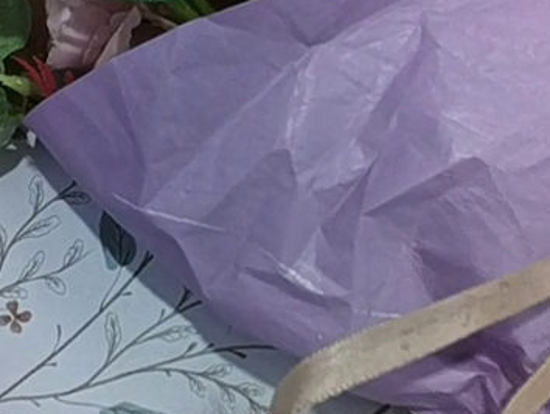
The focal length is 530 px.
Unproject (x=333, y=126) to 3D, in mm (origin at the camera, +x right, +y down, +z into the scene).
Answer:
(16, -22, 142)

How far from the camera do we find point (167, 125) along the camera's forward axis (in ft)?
0.469

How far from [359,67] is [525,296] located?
7.9 cm

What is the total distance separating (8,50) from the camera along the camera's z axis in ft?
0.553

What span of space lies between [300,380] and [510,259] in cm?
7.3

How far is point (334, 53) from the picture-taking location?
0.143 metres

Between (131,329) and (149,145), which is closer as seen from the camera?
(149,145)

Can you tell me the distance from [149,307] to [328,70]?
10.6 cm

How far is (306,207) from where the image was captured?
14.1cm

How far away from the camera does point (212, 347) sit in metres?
0.186

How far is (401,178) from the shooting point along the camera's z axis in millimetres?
137

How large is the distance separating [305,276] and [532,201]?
6.6cm

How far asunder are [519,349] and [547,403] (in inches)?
0.92

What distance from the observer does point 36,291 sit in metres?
0.182

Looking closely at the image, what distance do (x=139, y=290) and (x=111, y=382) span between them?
0.036 m

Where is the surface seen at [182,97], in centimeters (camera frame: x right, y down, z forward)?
(-2.5, -3.0, 14.1)

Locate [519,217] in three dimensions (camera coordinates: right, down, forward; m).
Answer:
(0.067, 0.004, 0.135)

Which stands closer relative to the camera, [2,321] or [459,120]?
[459,120]

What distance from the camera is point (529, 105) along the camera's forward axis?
13.9 centimetres

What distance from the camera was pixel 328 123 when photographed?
142 mm

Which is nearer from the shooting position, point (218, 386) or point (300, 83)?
point (300, 83)
